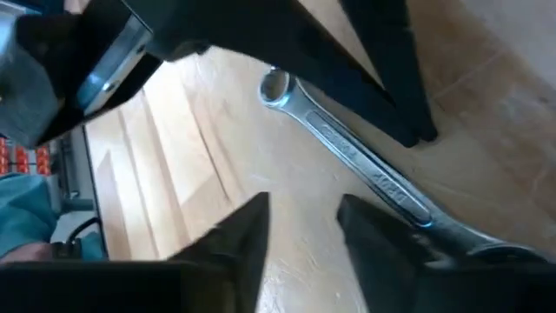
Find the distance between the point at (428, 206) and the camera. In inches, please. 3.5 inches
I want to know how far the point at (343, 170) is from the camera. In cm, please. 11.1 centimetres
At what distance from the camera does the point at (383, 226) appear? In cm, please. 7.5 centimetres
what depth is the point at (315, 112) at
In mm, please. 117 millimetres
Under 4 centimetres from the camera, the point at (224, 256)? Nope
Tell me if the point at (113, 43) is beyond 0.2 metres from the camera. Nope
